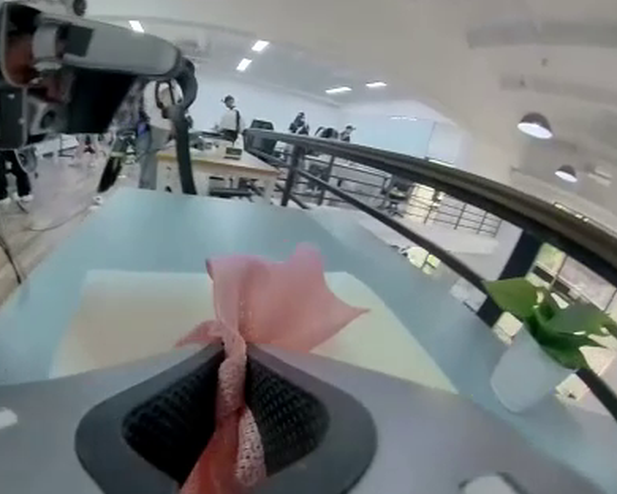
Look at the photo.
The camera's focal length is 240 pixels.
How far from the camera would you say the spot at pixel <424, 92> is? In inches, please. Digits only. 155.5
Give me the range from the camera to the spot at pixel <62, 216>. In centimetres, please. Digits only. 150.7
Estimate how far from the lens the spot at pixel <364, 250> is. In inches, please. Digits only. 26.5
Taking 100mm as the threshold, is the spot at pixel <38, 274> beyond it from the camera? yes
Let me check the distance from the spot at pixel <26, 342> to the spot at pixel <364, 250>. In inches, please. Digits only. 27.5
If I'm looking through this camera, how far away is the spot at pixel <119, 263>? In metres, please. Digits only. 0.290
